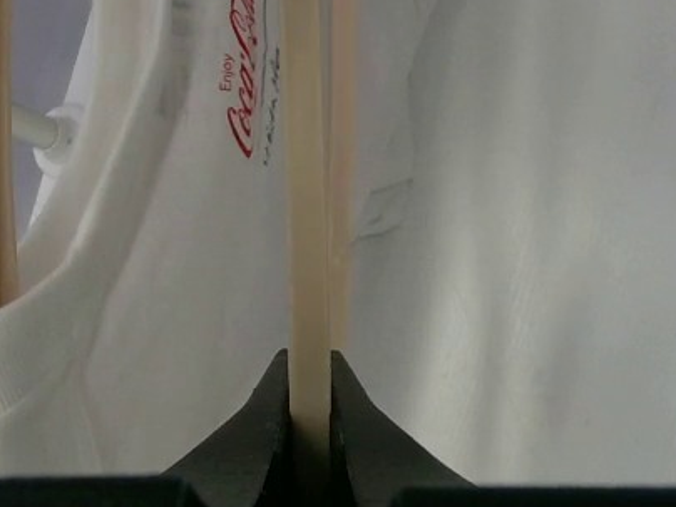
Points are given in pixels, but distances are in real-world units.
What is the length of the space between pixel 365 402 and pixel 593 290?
0.30 metres

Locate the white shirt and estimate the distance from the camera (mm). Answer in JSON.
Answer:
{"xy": [173, 285], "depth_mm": 215}

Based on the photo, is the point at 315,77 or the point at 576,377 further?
the point at 576,377

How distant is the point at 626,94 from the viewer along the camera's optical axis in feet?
1.28

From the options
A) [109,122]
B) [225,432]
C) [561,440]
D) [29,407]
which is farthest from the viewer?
[561,440]

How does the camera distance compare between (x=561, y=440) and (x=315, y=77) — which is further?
(x=561, y=440)

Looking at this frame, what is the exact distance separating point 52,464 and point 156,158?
95 mm

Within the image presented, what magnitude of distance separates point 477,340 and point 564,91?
0.521 feet

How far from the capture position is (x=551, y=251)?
39.1cm

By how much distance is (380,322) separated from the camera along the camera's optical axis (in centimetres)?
42.1

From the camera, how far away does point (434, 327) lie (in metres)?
0.41

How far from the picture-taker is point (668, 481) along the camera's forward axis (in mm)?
353

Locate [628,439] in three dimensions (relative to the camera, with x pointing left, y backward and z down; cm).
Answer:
(-16.0, -36.3, 10.3)

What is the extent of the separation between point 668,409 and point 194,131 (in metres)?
0.29

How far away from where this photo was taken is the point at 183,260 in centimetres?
22.0

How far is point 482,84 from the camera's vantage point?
1.377 ft

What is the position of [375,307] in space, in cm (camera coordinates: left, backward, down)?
(-2.4, -42.3, 3.5)

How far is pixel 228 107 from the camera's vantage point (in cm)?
23.5
